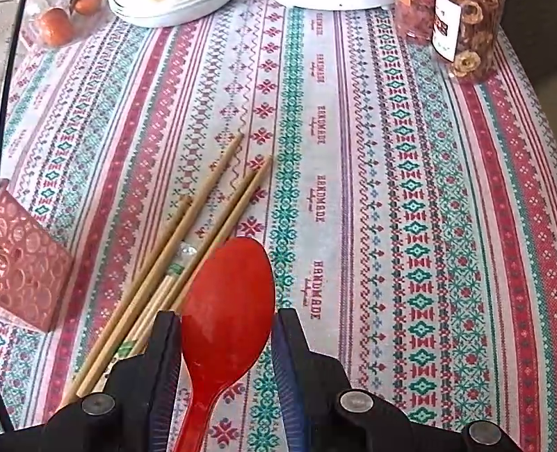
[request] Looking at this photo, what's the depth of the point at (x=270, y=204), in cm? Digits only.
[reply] 31.1
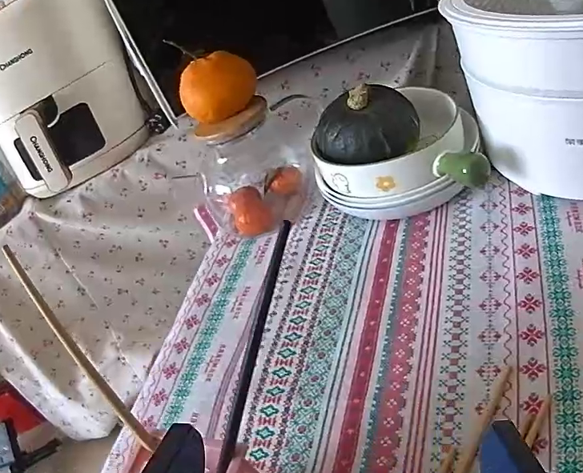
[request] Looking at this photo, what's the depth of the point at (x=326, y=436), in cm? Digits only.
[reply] 32.1
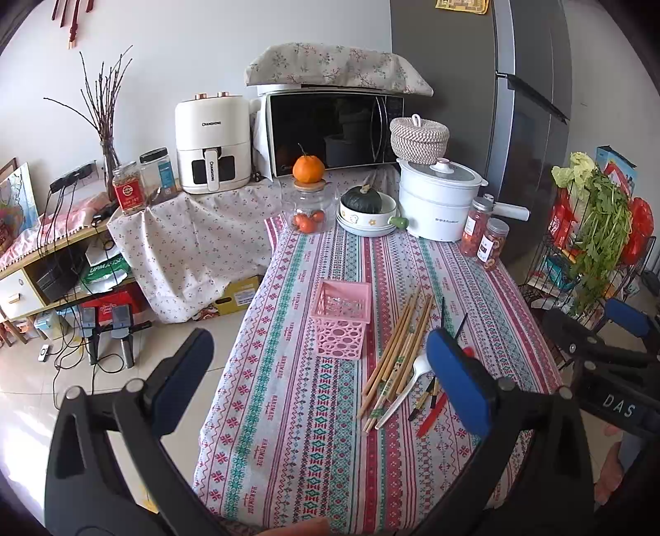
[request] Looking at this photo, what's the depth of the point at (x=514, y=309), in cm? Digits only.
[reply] 41.0
